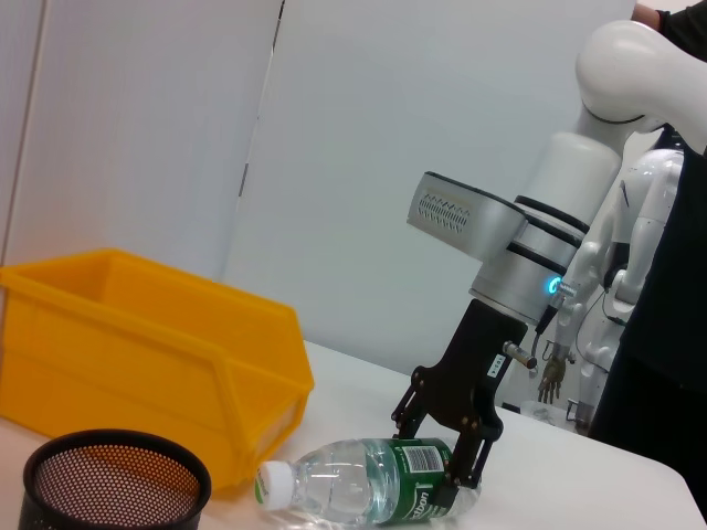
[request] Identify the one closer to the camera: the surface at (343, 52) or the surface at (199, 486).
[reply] surface at (199, 486)
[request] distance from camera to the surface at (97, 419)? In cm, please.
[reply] 48.5
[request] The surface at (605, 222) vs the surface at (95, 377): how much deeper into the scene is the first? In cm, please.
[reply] 169.9
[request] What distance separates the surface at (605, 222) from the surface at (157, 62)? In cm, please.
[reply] 187.1
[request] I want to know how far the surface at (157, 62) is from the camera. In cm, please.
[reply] 59.3
